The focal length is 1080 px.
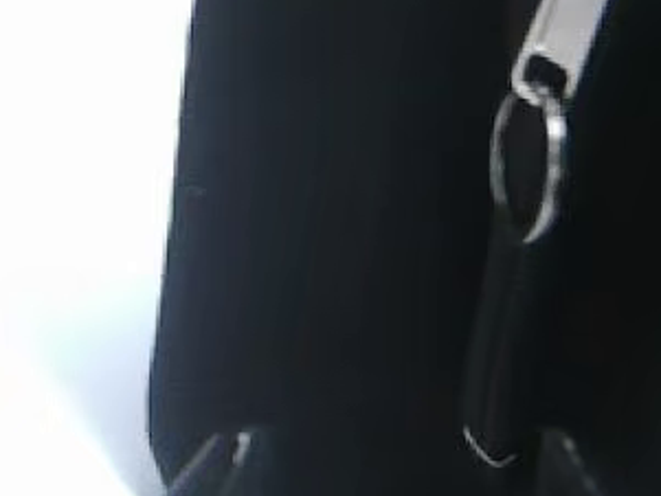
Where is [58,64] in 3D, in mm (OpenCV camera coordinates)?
(-96, -65, 385)

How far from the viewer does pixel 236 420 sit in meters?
0.215

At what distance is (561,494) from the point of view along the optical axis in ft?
0.338

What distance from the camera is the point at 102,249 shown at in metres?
0.309

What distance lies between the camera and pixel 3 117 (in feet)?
1.178

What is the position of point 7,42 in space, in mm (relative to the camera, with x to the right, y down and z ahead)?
(-116, -74, 396)

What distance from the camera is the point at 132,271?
302 millimetres

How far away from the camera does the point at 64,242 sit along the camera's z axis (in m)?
0.311

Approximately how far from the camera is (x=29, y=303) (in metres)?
0.291

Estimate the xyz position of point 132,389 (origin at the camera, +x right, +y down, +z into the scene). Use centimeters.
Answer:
(-4.8, 3.5, 26.9)

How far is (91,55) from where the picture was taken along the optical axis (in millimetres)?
391

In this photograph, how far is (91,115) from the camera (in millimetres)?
362
